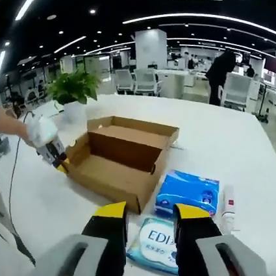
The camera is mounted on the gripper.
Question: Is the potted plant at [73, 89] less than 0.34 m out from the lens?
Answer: no

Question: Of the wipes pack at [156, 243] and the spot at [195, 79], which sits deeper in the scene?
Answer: the spot at [195, 79]

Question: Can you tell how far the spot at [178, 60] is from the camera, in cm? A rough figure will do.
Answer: around 491 cm

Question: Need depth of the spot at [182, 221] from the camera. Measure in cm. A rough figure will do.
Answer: around 8 cm

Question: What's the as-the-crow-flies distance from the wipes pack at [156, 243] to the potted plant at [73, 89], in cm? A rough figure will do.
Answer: around 81 cm

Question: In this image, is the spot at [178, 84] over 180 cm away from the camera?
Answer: yes

